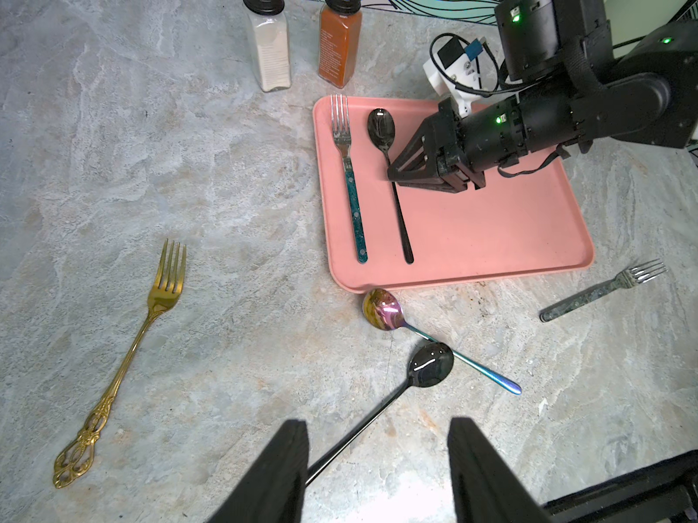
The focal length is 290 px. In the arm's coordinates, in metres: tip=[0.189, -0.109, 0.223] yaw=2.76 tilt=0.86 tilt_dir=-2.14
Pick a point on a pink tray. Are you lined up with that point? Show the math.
Pink tray: pixel (510, 229)
Where the gripper would land if lowered vertically: (334, 400)
Offset right in the picture ≈ 0.232 m
Offset up in the picture ≈ 0.200 m
Picture right, in the arm's axes = (cos(yaw), sin(yaw)) = (cos(2.76), sin(2.76)) = (-0.928, 0.372)
Picture up, in the arm's axes = (-sin(yaw), cos(yaw)) = (-0.372, -0.928)
Move = offset right · picture right + offset up · picture up = 0.232 · (-0.928, 0.372) + 0.200 · (-0.372, -0.928) = (-0.290, -0.099) m
Goal = tip + move = (0.189, -0.109) + (-0.290, -0.099) = (-0.101, -0.208) m
Distance to move = √((-0.290)² + (-0.099)²) = 0.306 m
Lined up (within 0.02 m)? 0.306 ≥ 0.02, so no
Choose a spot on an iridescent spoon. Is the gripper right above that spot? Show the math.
Iridescent spoon: pixel (381, 307)
Where the gripper would land if lowered vertically: (334, 400)
Offset right in the picture ≈ 0.045 m
Offset up in the picture ≈ 0.085 m
Picture right, in the arm's axes = (cos(yaw), sin(yaw)) = (cos(2.76), sin(2.76)) = (-0.928, 0.372)
Picture up, in the arm's axes = (-sin(yaw), cos(yaw)) = (-0.372, -0.928)
Move = offset right · picture right + offset up · picture up = 0.045 · (-0.928, 0.372) + 0.085 · (-0.372, -0.928) = (-0.073, -0.062) m
Goal = tip + move = (0.189, -0.109) + (-0.073, -0.062) = (0.116, -0.171) m
Distance to move = √((-0.073)² + (-0.062)²) = 0.096 m
Lined up (within 0.02 m)? 0.096 ≥ 0.02, so no
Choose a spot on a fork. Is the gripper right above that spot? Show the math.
Fork: pixel (73, 462)
Where the gripper would land if lowered vertically: (334, 400)
Offset right in the picture ≈ -0.209 m
Offset up in the picture ≈ -0.040 m
Picture right, in the arm's axes = (cos(yaw), sin(yaw)) = (cos(2.76), sin(2.76)) = (-0.928, 0.372)
Picture up, in the arm's axes = (-sin(yaw), cos(yaw)) = (-0.372, -0.928)
Move = offset right · picture right + offset up · picture up = -0.209 · (-0.928, 0.372) + (-0.040) · (-0.372, -0.928) = (0.209, -0.041) m
Goal = tip + move = (0.189, -0.109) + (0.209, -0.041) = (0.398, -0.150) m
Distance to move = √(0.209² + (-0.041)²) = 0.213 m
Lined up (within 0.02 m)? 0.213 ≥ 0.02, so no
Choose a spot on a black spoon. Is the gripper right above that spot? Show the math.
Black spoon: pixel (431, 364)
Where the gripper would land if lowered vertically: (334, 400)
Offset right in the picture ≈ 0.099 m
Offset up in the picture ≈ 0.032 m
Picture right, in the arm's axes = (cos(yaw), sin(yaw)) = (cos(2.76), sin(2.76)) = (-0.928, 0.372)
Picture up, in the arm's axes = (-sin(yaw), cos(yaw)) = (-0.372, -0.928)
Move = offset right · picture right + offset up · picture up = 0.099 · (-0.928, 0.372) + 0.032 · (-0.372, -0.928) = (-0.104, 0.007) m
Goal = tip + move = (0.189, -0.109) + (-0.104, 0.007) = (0.085, -0.102) m
Distance to move = √((-0.104)² + 0.007²) = 0.104 m
Lined up (within 0.02 m)? 0.104 ≥ 0.02, so no
